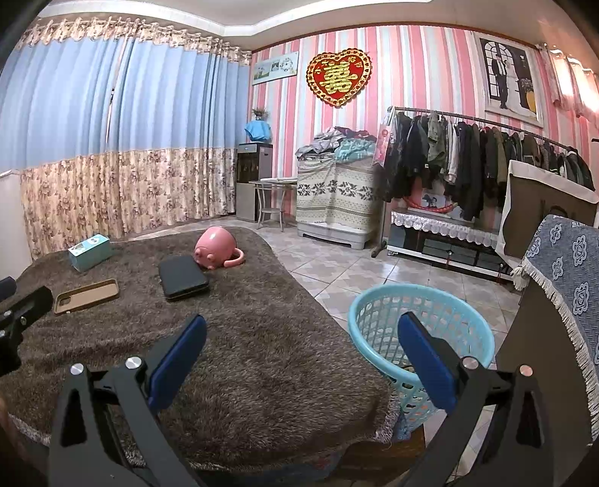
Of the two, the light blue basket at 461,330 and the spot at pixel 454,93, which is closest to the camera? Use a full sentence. Of the two, the light blue basket at 461,330 and the spot at pixel 454,93, the one nearest the camera is the light blue basket at 461,330.
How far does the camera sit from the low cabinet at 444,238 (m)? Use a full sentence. Along the camera's viewing axis, the low cabinet at 444,238 is 1.73m out.
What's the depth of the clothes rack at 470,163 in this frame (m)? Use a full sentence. The camera is separated from the clothes rack at 470,163 by 1.36m.
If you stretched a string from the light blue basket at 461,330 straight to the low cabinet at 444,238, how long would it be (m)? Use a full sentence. The 3D distance between the light blue basket at 461,330 and the low cabinet at 444,238 comes to 1.70m.
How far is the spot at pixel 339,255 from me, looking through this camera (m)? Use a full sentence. The estimated depth of the spot at pixel 339,255 from the camera is 1.97m.
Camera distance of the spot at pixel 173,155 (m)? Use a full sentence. The estimated depth of the spot at pixel 173,155 from the camera is 2.31m.
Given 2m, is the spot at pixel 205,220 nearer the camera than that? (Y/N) N
